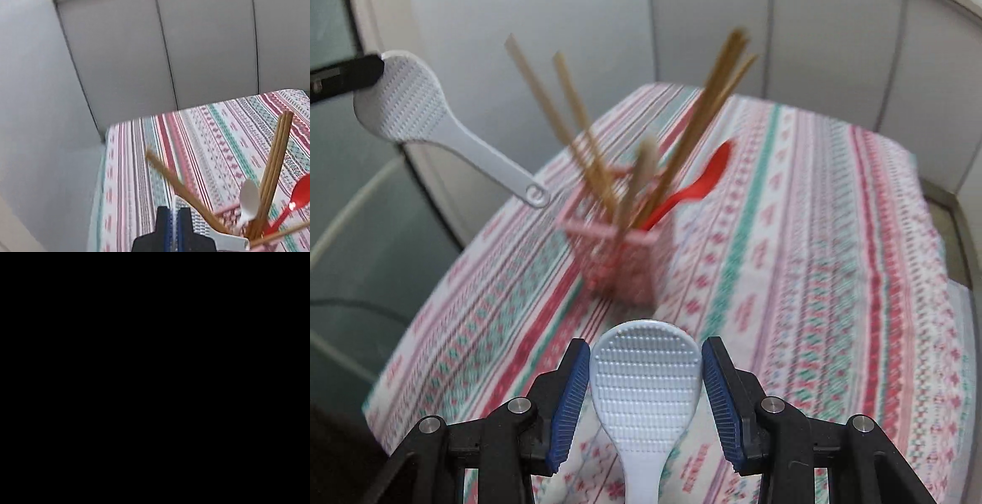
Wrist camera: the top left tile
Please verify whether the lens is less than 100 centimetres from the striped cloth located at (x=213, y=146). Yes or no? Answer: yes
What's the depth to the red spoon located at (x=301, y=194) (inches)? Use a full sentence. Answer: From the lens, the red spoon located at (x=301, y=194) is about 9.0 inches away.
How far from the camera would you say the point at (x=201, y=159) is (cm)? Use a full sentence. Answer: The point at (x=201, y=159) has a depth from the camera of 55.1 centimetres.
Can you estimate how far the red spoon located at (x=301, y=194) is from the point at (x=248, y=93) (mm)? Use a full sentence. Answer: The real-world distance between the point at (x=248, y=93) and the red spoon located at (x=301, y=194) is approximately 1010 millimetres.
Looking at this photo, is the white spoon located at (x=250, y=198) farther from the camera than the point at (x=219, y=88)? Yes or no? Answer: no
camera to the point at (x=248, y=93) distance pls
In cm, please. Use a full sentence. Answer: The point at (x=248, y=93) appears at a camera distance of 117.1 centimetres.
